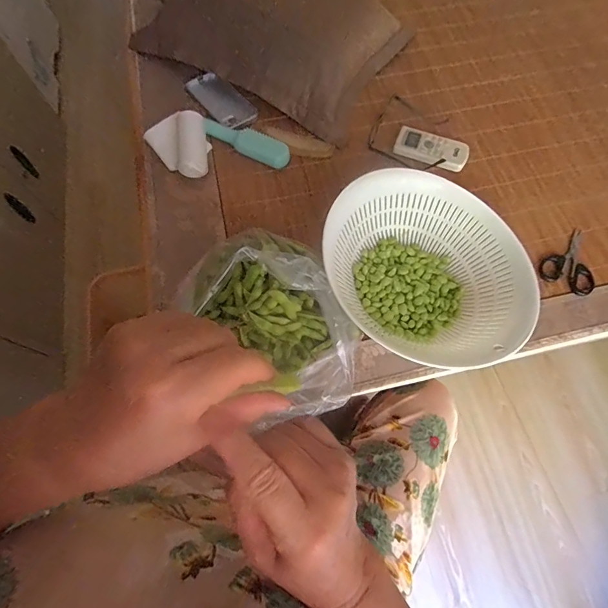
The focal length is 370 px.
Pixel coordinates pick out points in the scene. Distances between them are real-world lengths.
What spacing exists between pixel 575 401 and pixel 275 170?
3.013 ft

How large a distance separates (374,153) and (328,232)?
24.0 cm

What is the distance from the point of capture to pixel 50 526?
23.9 cm

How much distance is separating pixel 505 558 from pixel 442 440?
0.56 meters

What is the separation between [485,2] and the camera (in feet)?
2.87

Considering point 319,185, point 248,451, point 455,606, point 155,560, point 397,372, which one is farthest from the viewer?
point 455,606

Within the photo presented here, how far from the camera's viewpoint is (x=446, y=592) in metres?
0.82

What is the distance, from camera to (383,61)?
740 mm

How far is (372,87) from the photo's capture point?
0.71 meters

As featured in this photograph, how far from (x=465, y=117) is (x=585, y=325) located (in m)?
0.43

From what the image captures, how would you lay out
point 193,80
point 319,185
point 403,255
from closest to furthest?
point 403,255 → point 319,185 → point 193,80

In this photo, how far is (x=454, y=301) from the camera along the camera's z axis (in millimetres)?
526

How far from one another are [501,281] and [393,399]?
226 millimetres

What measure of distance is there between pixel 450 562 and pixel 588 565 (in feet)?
0.97

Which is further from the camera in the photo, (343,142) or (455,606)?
(455,606)

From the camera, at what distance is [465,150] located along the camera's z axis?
62.5cm

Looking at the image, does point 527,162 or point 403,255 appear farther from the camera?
point 527,162

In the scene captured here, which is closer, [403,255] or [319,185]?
[403,255]

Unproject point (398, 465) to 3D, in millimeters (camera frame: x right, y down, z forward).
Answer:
(127, 217, 496)

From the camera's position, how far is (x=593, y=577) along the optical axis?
2.633 ft

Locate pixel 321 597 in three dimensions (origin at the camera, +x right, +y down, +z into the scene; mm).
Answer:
(10, 174, 220)

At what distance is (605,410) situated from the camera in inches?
35.39

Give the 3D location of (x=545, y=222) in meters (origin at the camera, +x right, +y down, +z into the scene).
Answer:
(0.390, -0.131, 0.598)
